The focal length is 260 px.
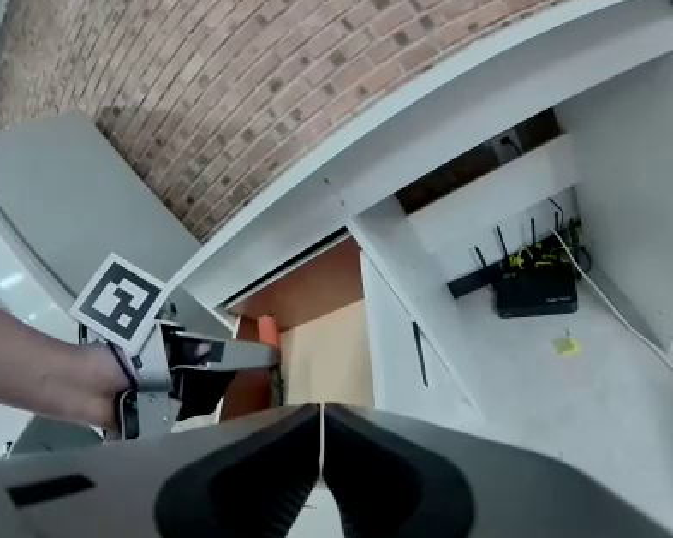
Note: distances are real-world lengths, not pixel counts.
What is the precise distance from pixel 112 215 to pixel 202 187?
1.113 feet

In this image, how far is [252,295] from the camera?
424 mm

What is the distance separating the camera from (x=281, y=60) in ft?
2.063

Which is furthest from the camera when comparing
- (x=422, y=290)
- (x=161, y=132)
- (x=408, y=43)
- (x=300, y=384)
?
(x=161, y=132)

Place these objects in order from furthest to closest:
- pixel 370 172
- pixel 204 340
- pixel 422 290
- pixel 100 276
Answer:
pixel 422 290
pixel 370 172
pixel 204 340
pixel 100 276

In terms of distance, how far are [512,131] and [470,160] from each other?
16.1 centimetres

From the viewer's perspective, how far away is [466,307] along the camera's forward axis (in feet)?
2.908

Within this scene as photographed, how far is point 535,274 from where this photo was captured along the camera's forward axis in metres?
0.750

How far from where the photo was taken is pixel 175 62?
0.628m

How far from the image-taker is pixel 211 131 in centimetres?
76.0

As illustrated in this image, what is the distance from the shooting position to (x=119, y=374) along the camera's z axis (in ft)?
0.524

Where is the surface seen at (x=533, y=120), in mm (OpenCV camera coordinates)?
(591, -439, 615)

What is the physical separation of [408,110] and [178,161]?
91.6 centimetres

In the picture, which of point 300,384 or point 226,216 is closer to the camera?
point 300,384

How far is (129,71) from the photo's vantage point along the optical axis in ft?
2.075

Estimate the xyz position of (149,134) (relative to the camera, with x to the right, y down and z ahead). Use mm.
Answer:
(-689, -510, 769)

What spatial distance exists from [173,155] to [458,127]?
3.169 ft

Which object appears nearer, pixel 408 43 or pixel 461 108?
pixel 461 108

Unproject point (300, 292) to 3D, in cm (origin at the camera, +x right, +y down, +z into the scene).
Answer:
(-5.9, 3.8, 42.2)

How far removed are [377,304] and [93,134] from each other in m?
1.163

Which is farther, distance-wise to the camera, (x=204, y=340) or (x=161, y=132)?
(x=161, y=132)

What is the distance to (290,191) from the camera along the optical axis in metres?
0.294

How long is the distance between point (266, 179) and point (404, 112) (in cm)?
69.6
